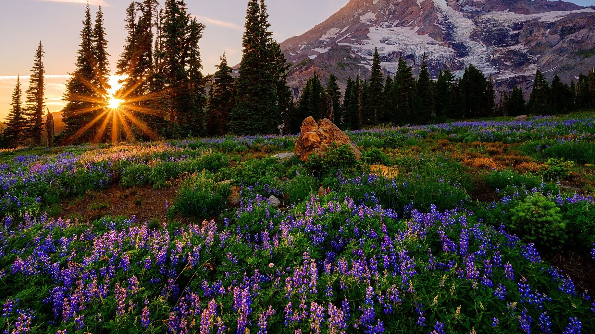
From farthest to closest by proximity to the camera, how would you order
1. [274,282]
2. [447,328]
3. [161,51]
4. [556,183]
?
[161,51]
[556,183]
[274,282]
[447,328]

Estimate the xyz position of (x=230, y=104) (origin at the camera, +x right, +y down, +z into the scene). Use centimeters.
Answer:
(-1026, -953, 3603)

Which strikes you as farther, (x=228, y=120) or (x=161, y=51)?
(x=228, y=120)

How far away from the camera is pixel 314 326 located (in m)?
1.98

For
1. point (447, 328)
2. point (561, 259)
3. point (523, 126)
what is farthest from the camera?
point (523, 126)

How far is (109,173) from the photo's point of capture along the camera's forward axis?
6.93 meters

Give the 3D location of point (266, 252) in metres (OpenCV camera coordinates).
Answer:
(-0.38, 1.02, 2.90)

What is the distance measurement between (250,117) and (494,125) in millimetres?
22136

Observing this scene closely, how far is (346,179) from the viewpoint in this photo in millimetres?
5494

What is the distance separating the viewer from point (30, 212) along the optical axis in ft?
14.2

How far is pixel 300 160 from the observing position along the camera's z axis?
8.23 meters

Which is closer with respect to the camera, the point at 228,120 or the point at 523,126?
the point at 523,126

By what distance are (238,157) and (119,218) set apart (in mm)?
5868

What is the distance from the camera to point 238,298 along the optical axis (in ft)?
7.47

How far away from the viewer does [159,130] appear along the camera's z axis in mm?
25161

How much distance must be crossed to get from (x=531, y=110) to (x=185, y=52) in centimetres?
8082

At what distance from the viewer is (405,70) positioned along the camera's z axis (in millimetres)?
60826

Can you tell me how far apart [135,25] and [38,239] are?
3991cm

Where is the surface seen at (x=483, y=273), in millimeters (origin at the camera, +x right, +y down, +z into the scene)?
(1943, 1115, 2662)

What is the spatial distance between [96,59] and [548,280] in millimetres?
46817

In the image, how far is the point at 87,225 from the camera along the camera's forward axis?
3.71 m

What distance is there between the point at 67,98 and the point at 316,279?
4492 centimetres

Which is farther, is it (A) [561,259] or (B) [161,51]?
(B) [161,51]
